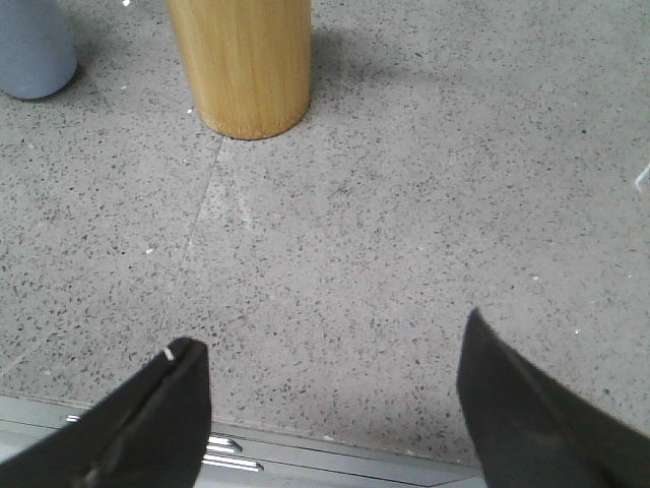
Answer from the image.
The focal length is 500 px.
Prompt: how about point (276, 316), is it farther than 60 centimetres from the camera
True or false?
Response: false

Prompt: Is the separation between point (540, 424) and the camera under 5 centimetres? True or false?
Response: false

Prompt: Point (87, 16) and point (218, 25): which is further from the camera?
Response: point (87, 16)

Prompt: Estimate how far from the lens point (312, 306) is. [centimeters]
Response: 27.3 centimetres

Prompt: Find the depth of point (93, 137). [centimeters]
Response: 33.1 centimetres

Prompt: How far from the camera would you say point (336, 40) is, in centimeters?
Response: 38.0 centimetres

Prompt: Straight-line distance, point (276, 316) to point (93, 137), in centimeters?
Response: 17.6 centimetres

